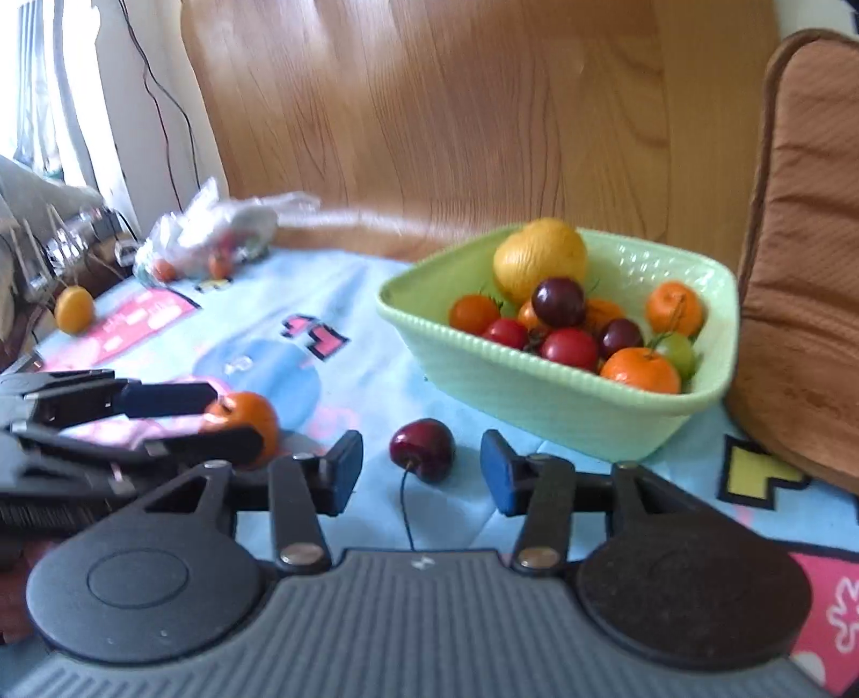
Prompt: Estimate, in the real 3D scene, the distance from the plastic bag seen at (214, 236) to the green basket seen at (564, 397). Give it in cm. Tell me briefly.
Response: Close to 44.8 cm.

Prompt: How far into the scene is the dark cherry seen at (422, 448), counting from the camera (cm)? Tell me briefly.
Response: The dark cherry seen at (422, 448) sits about 14.8 cm away.

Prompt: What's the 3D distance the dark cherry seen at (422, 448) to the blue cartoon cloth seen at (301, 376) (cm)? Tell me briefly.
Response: Approximately 12.4 cm.

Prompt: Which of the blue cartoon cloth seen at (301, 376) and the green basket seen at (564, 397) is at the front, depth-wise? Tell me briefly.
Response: The green basket, by the look of it.

